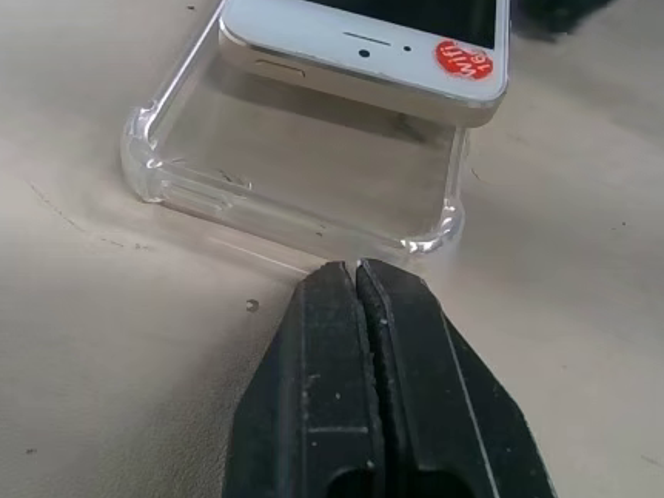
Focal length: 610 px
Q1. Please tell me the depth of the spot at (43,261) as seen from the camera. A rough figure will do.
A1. 4 in

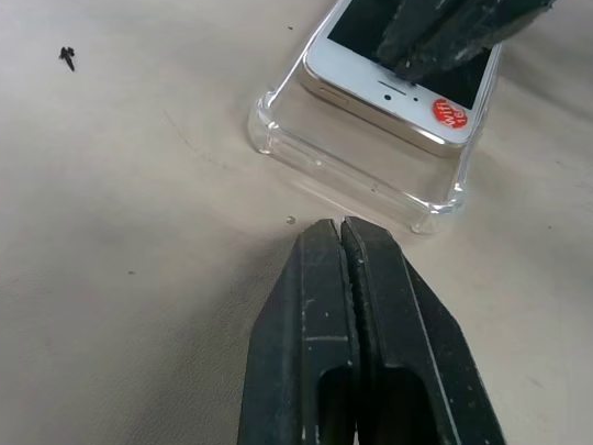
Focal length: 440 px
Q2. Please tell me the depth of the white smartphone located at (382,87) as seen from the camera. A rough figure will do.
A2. 5 in

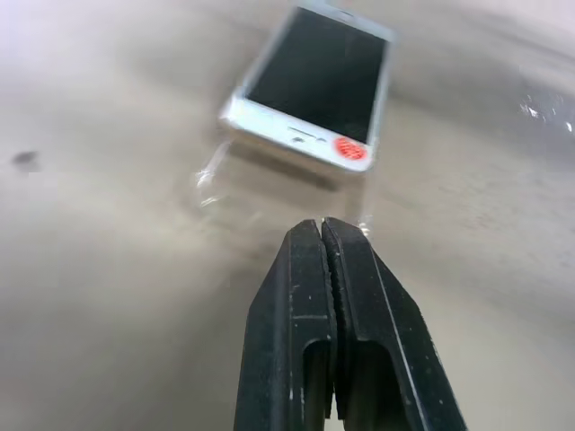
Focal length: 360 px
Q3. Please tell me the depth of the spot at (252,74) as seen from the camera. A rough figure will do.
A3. 6 in

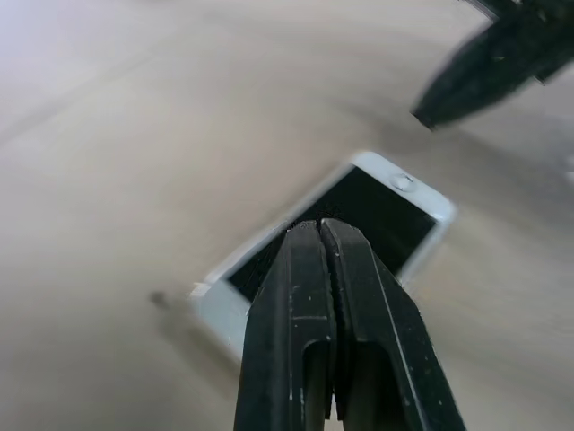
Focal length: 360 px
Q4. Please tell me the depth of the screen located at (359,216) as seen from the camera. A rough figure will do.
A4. 7 in

